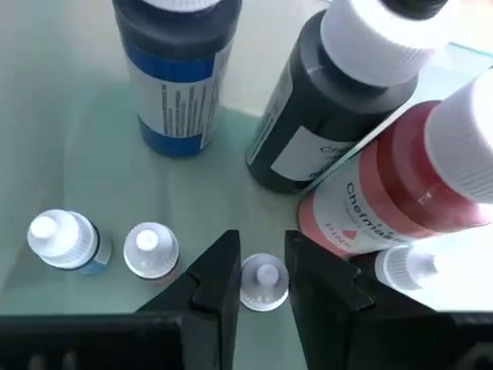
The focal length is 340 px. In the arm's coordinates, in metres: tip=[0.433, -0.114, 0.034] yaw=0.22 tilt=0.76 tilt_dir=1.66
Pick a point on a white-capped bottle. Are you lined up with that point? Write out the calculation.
White-capped bottle: at (261, 283)
Going straight down, the gripper lands at: (244, 264)
Gap right in the image ≈ -0.003 m
Gap up in the image ≈ -0.014 m
Image right, in the arm's axes = (cos(yaw), sin(yaw)) = (cos(0.22), sin(0.22)) = (0.976, 0.218)
Image up, in the arm's axes = (-sin(yaw), cos(yaw)) = (-0.218, 0.976)
Move = gap right × image right + gap up × image up = -0.003 × (0.976, 0.218) + (-0.014) × (-0.218, 0.976) = (0.000, -0.014) m
Target = tip + move = (0.433, -0.114) + (0.000, -0.014) = (0.433, -0.128) m
Length of the move = √(0.000² + (-0.014)²) = 0.014 m
Lined up (within 0.02 m)? 0.014 < 0.02, so yes
